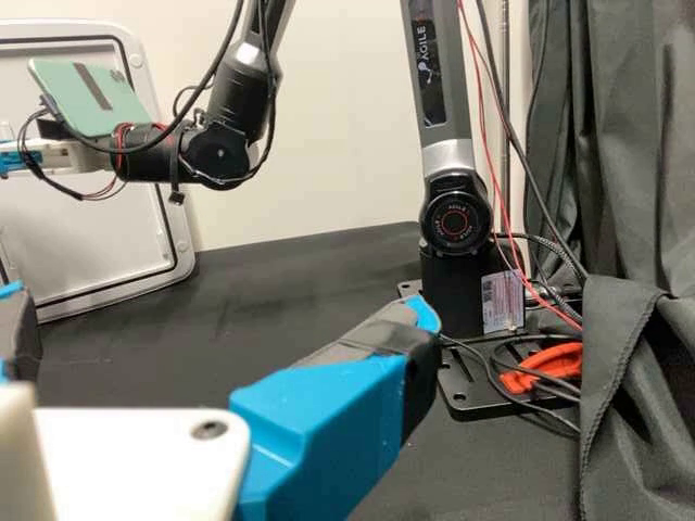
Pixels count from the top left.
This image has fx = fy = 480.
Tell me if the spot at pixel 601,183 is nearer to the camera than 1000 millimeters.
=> Yep.
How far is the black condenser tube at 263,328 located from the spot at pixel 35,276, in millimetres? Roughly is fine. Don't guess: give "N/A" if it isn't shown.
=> N/A
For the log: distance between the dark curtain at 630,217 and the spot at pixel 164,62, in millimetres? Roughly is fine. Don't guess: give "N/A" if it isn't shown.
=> 675
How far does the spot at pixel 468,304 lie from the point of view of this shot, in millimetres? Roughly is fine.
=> 437
